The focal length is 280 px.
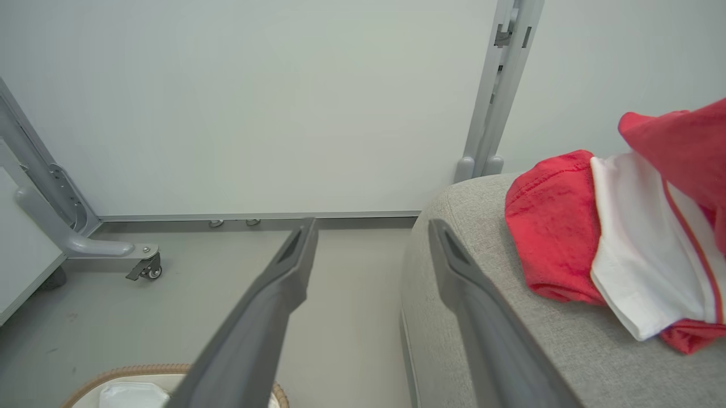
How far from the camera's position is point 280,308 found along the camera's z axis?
7.6 centimetres

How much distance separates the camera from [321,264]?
68.2 centimetres

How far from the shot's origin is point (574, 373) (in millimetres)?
178

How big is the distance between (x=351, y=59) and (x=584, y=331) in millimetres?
505

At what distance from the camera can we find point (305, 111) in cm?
56.0

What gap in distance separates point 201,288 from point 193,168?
274 millimetres

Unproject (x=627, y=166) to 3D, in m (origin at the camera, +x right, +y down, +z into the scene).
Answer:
(0.193, -0.026, 0.196)

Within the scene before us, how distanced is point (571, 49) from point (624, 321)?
0.54 m

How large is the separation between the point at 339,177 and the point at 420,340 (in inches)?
16.23

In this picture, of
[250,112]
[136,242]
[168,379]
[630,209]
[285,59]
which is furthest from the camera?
[136,242]

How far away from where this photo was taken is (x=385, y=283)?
63.2 cm

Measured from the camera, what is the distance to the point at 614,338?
0.18 metres

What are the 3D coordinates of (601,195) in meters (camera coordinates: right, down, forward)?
(0.173, -0.005, 0.197)

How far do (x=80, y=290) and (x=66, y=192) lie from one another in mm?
235

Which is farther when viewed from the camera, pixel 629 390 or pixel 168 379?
pixel 168 379

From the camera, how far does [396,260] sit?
2.259 feet

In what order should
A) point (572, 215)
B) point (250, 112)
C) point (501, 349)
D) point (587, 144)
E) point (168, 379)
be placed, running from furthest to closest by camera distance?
point (587, 144)
point (250, 112)
point (168, 379)
point (572, 215)
point (501, 349)

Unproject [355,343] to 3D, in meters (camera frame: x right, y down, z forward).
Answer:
(-0.014, 0.266, 0.524)

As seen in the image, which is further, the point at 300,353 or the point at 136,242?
the point at 136,242

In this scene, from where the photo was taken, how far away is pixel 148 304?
0.59 metres

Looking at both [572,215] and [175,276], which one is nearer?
[572,215]

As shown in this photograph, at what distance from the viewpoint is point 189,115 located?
556mm

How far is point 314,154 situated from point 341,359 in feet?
1.36
